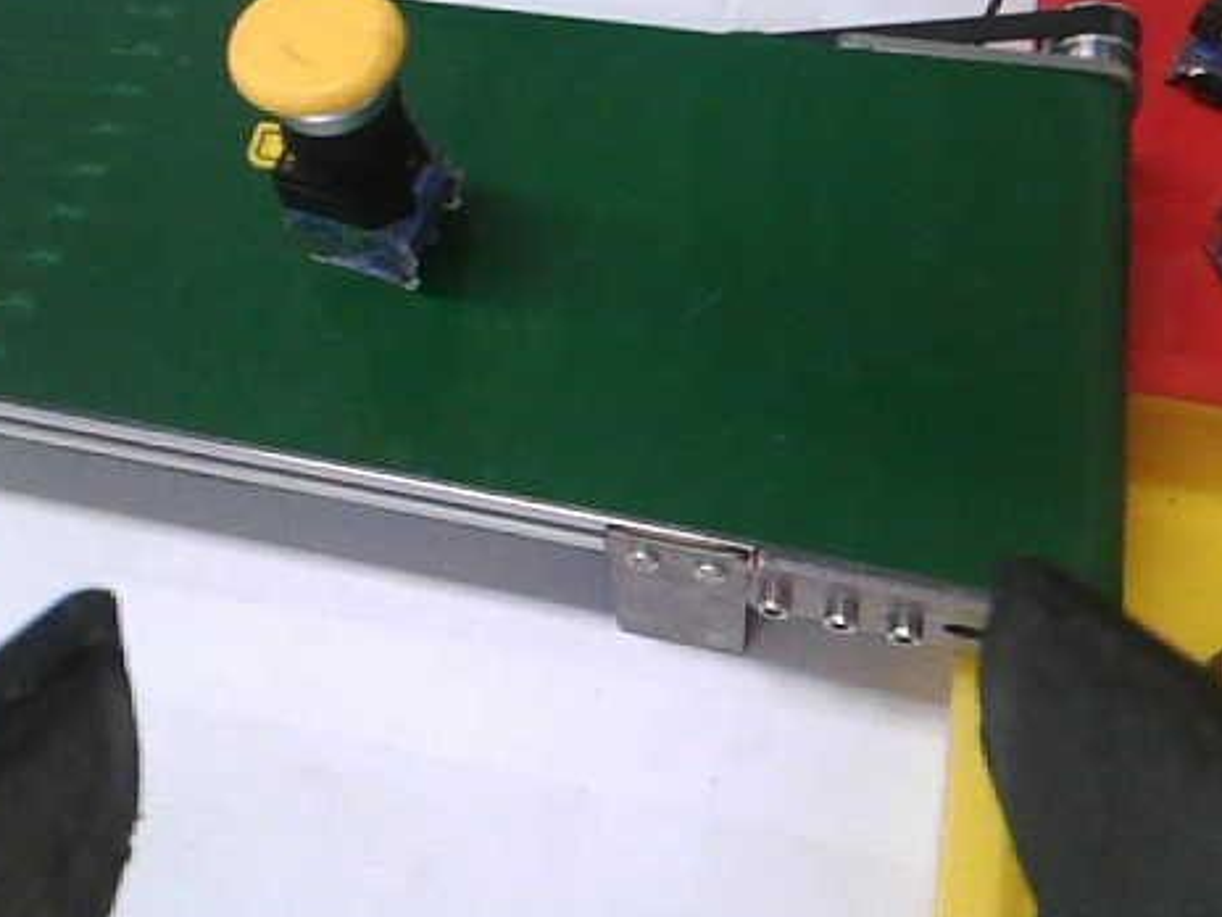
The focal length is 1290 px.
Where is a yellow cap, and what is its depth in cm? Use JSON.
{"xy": [317, 48], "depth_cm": 27.0}
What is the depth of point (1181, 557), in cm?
34.5
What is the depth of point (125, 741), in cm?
10.8
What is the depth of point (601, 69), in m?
0.359
